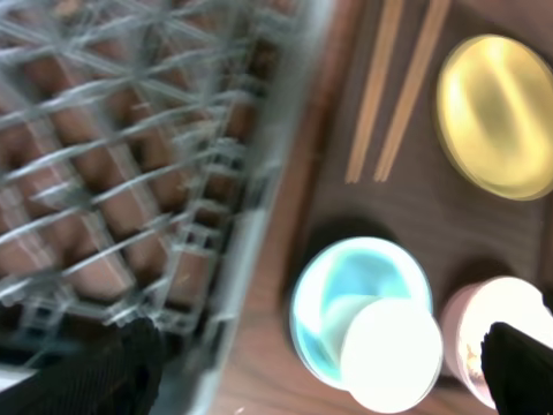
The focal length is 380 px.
The side offset from the fingertips to the dish rack located at (128,99) works out to 15.1 centimetres left.
Measured left/right from the fingertips, the yellow plate located at (505,121) sits 21.2 centimetres right.
Measured in the wrist cam image, the dish rack located at (128,99)'s vertical distance from the end effector's aim line is 2.0 centimetres up.
Along the tool axis, the dish rack located at (128,99) sits beyond the tool tip by 22.6 centimetres.
